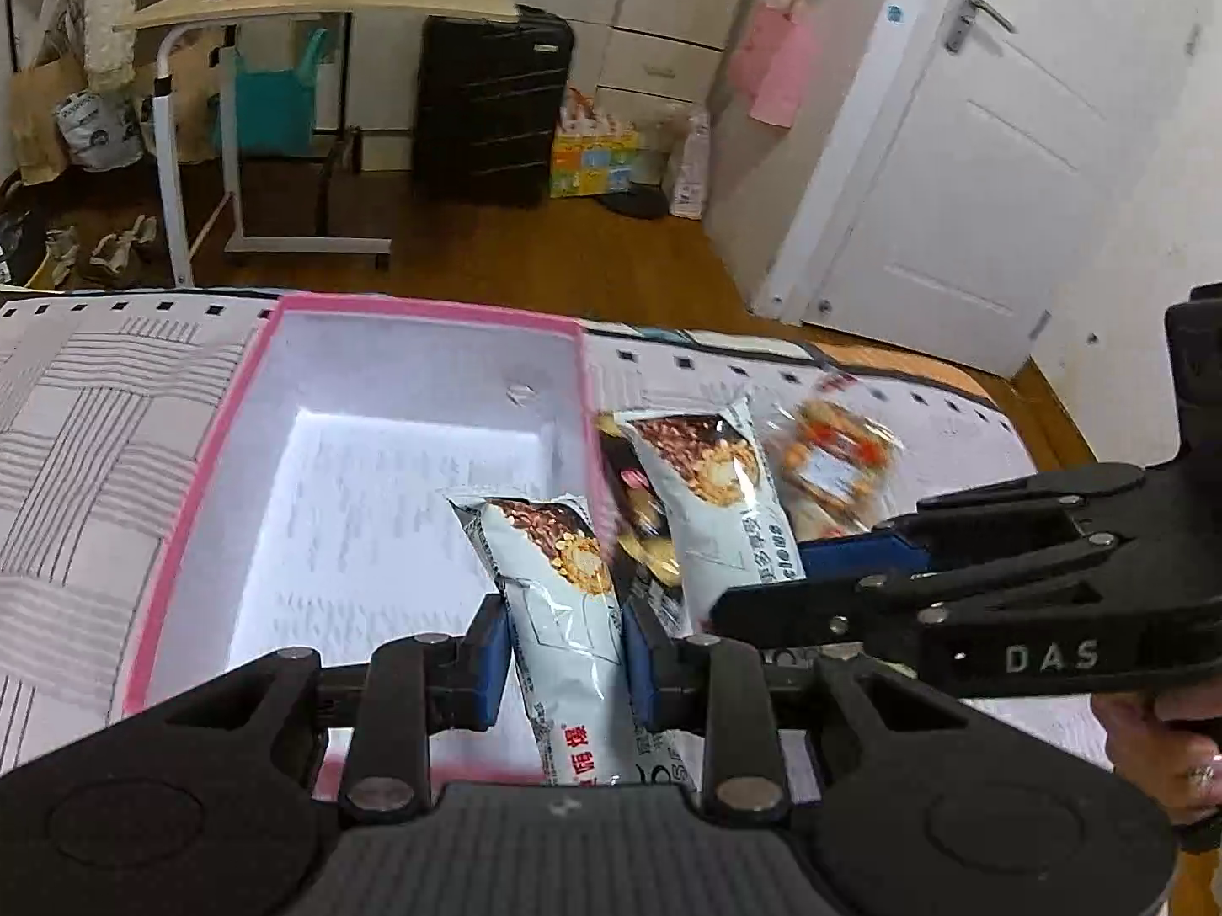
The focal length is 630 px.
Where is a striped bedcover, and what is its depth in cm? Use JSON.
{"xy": [30, 483], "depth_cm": 34.2}
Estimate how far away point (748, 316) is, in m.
1.459
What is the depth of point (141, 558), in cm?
33.4
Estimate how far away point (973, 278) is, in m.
1.338
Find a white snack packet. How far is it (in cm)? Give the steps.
Location: (562, 593)
Opposite edges: (516, 648), (619, 613)
Size in pixels = √((619 − 516)² + (648 − 613)²) = 109 px
Physical size ≈ 2.6 cm
Depth = focal length × physical size / size in pixels = 630 × 2.6 / 109 = 15.0 cm
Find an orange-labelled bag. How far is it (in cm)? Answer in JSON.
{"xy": [830, 467], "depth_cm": 43.6}
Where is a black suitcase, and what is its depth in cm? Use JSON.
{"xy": [494, 106], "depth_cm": 131.2}
